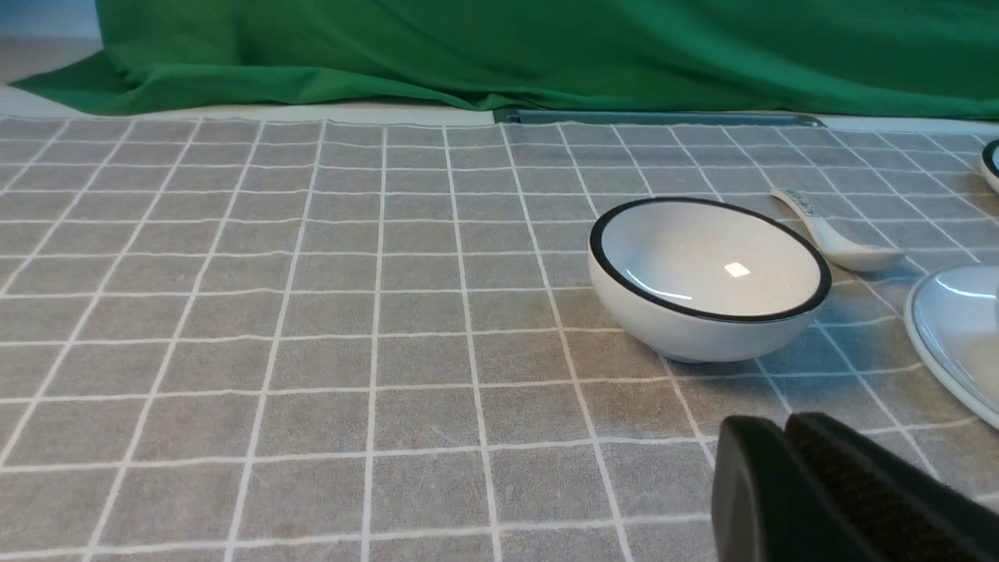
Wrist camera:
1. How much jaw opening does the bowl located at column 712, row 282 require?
111 millimeters
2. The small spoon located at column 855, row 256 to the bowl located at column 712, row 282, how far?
117 millimeters
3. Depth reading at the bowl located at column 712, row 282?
373 millimeters
